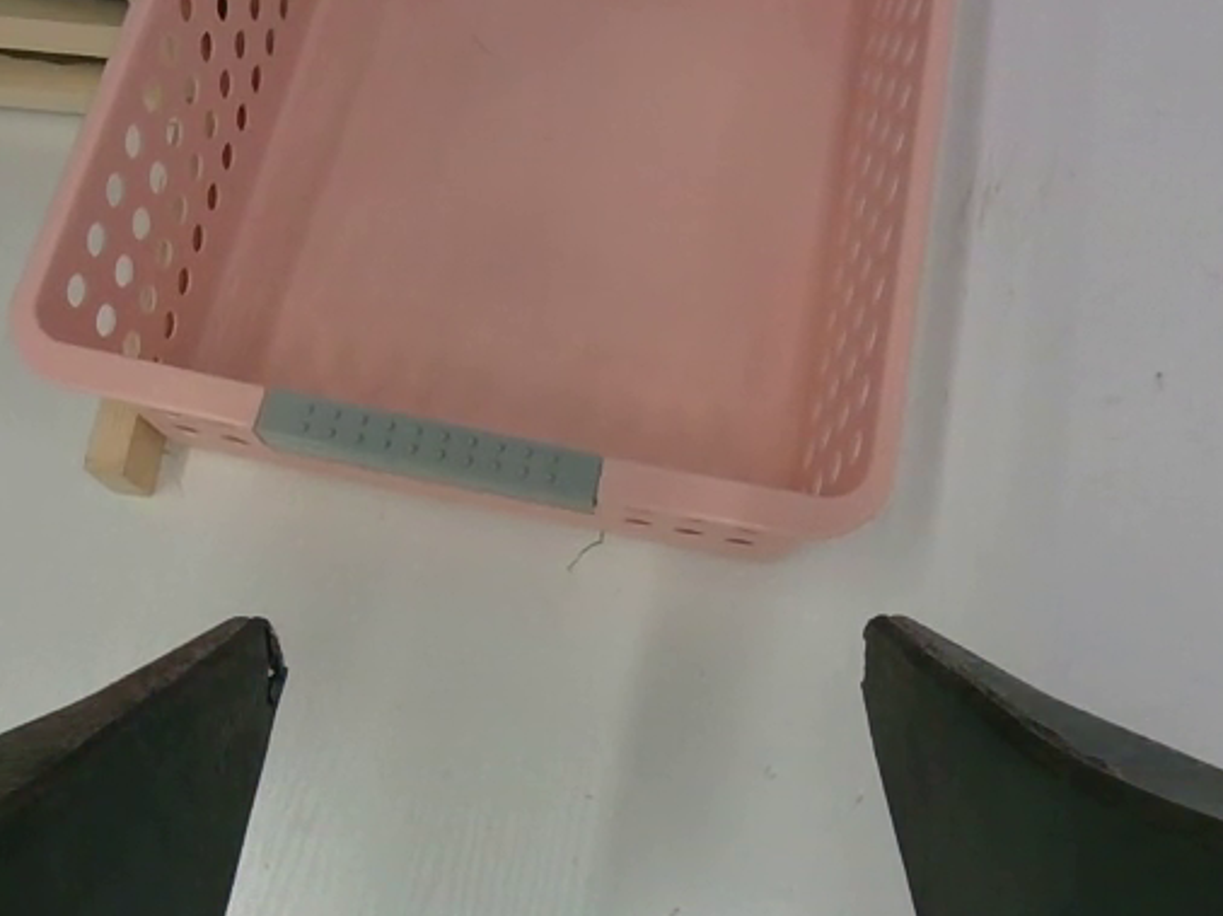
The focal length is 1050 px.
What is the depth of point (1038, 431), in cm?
33.0
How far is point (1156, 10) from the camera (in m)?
0.377
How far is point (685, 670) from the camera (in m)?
0.306
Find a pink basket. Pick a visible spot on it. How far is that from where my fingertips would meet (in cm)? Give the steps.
Where the fingertips would meet: at (563, 636), depth ≈ 15.0 cm
Pink basket: at (484, 238), depth ≈ 34.3 cm
Ahead = object depth − fingertip depth = 34.3 − 15.0 = 19.3 cm
Right of the fingertips ≈ -2.8 cm
Down from the fingertips ≈ -10.9 cm
Straight-line distance = √(ahead² + right² + down²) = √(19.3² + (-2.8)² + (-10.9)²) = 22.3 cm
